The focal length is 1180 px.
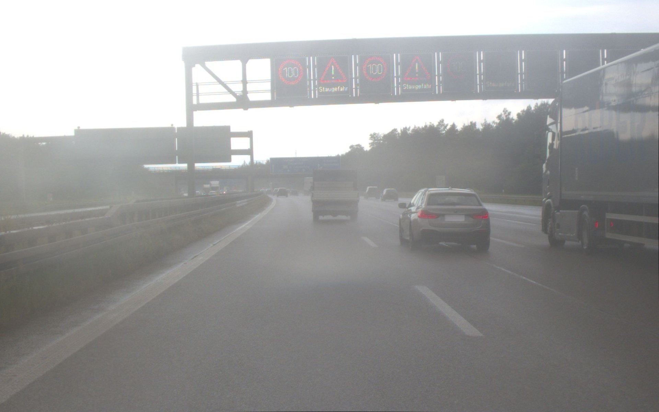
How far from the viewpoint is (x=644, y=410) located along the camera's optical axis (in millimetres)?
7915

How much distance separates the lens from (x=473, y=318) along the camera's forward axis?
1335cm

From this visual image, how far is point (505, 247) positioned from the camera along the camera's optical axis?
2548cm

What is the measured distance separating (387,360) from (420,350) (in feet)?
2.36

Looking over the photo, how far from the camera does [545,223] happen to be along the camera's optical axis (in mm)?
25453

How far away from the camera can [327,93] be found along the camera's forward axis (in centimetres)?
5321

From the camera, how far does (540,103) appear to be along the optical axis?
5340 cm

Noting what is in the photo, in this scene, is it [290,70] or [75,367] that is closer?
[75,367]

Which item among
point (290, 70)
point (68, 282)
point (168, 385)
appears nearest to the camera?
point (168, 385)

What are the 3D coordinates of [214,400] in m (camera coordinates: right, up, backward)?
(-0.79, -1.38, -8.25)

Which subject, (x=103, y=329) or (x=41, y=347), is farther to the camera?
(x=103, y=329)

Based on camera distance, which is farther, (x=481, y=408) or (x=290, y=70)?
(x=290, y=70)

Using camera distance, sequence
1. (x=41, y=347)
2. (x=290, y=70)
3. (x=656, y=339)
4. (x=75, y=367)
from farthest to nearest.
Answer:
(x=290, y=70), (x=656, y=339), (x=41, y=347), (x=75, y=367)

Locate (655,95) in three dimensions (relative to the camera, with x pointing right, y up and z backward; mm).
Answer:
(6045, 1952, -21663)

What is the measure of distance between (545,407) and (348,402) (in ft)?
4.49

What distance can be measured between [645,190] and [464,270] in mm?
4880

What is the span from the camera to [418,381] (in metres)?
9.08

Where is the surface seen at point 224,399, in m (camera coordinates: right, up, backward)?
(-0.73, -1.40, -8.37)

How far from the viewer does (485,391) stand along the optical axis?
341 inches

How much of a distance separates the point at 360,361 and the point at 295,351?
97cm

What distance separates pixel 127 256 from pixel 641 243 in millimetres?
10600

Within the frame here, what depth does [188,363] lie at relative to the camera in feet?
33.2

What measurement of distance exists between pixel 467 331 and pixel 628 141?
12.4 metres
